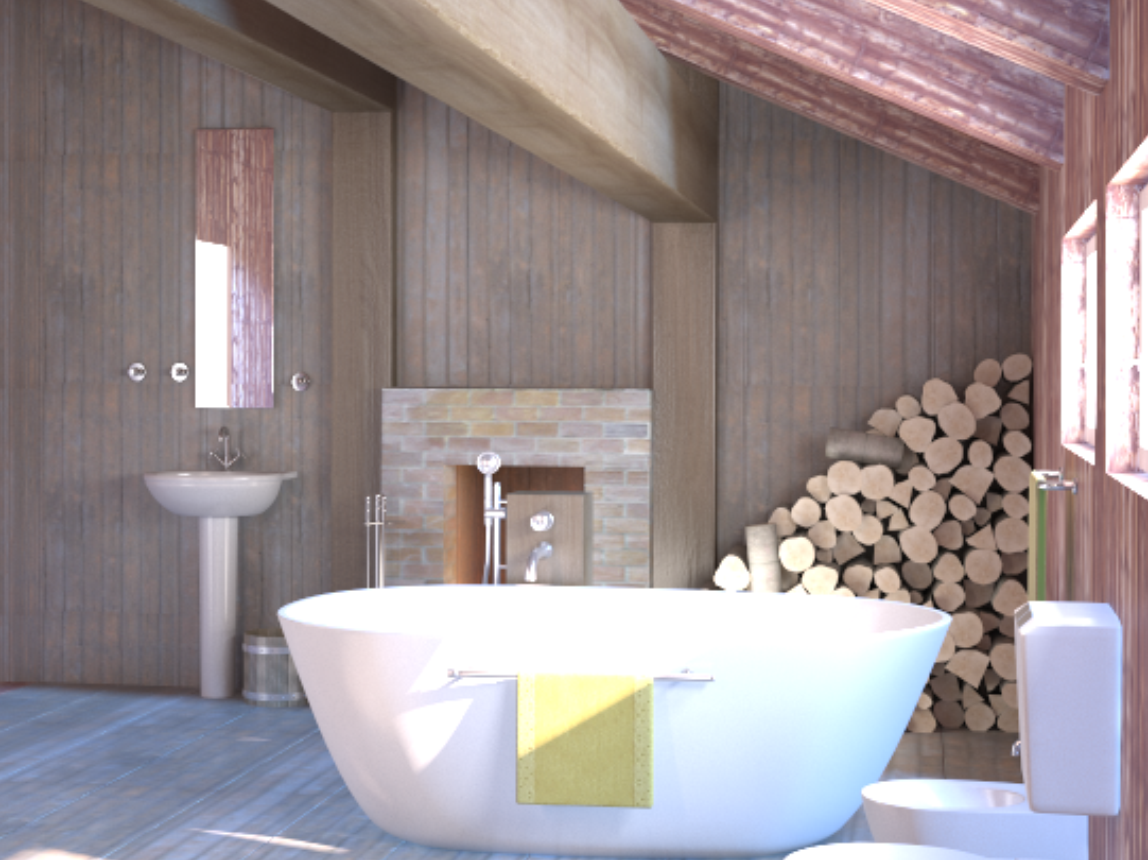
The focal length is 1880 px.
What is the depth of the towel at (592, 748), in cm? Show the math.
Edge pixels: (517, 740), (652, 740)
Actual size ≈ 36.5 cm
Size in the image = 652 - 517 = 135 px
Depth = focal length × actual size / size in the image = 1880 × 36.5 / 135 = 508.3 cm
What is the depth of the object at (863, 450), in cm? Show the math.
Edge pixels: (825, 449), (912, 463)
Actual size ≈ 33.8 cm
Size in the image = √((912 - 825)² + (463 - 449)²) = 88 px
Depth = focal length × actual size / size in the image = 1880 × 33.8 / 88 = 722.1 cm
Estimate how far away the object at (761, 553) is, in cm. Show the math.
Edge pixels: (762, 523), (767, 592)
Actual size ≈ 26.8 cm
Size in the image = √((767 - 762)² + (592 - 523)²) = 69 px
Depth = focal length × actual size / size in the image = 1880 × 26.8 / 69 = 730.2 cm
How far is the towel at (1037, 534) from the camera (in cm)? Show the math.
Edge pixels: (1038, 469), (1038, 599)
Actual size ≈ 34.3 cm
Size in the image = 599 - 469 = 130 px
Depth = focal length × actual size / size in the image = 1880 × 34.3 / 130 = 496.0 cm
